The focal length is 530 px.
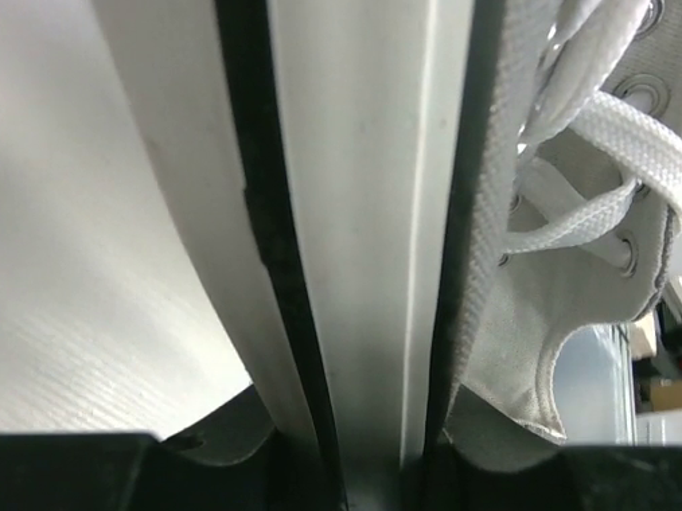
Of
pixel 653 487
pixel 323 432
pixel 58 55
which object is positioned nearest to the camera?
pixel 653 487

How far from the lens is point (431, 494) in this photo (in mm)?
77

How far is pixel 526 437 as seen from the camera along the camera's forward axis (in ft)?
0.244

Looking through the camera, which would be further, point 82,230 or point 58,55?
point 58,55

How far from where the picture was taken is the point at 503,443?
7.1 centimetres

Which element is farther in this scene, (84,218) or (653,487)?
(84,218)

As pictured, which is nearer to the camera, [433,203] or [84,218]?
[433,203]

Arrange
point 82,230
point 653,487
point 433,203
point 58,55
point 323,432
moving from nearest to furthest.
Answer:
point 653,487 → point 433,203 → point 323,432 → point 82,230 → point 58,55

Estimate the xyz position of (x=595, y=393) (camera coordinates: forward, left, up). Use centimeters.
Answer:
(70.6, -35.2, -19.1)

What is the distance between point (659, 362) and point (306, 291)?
440.7cm

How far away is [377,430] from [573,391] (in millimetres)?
664

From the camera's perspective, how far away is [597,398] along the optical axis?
2.306ft

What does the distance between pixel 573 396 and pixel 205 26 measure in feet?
2.307

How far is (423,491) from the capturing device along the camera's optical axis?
85mm

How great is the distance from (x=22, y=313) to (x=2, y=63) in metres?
0.126

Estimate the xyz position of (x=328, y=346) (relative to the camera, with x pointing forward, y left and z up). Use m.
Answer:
(0.065, 0.001, -0.011)

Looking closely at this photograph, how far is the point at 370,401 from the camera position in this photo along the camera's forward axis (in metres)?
0.071

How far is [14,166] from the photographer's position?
25.2 centimetres

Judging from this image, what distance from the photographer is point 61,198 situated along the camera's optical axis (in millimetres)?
264

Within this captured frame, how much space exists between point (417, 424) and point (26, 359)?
0.214 m

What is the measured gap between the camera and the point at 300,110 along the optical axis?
0.048 meters

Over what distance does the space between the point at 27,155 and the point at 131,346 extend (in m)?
0.105

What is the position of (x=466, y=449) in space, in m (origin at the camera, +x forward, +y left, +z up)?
(0.067, -0.016, -0.025)
